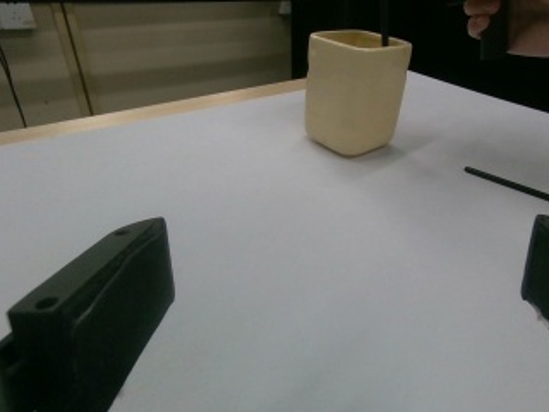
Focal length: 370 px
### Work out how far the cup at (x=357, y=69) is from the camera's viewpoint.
33.9 cm

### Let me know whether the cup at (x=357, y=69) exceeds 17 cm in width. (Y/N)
N

